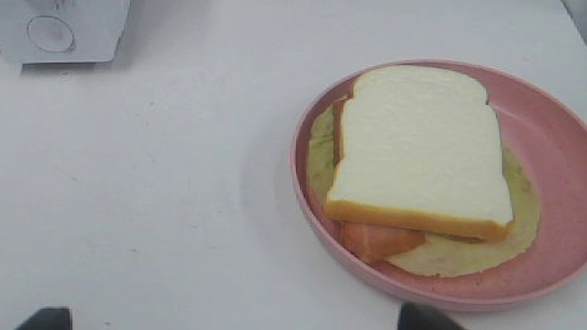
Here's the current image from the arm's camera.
Input: Width of the sandwich please. Use millimetres.
Output: 122
